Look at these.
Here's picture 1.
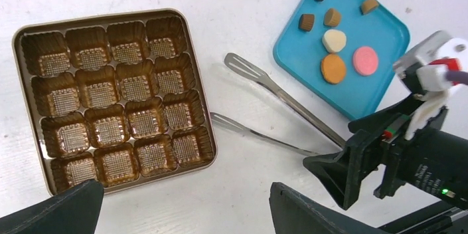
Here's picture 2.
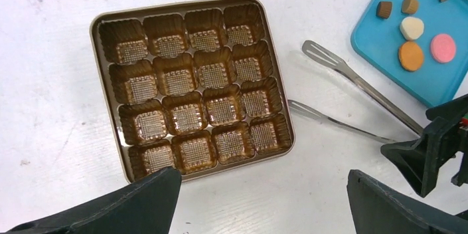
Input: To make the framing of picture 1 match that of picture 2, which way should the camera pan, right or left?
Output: Left
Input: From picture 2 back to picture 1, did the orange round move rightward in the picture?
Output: No
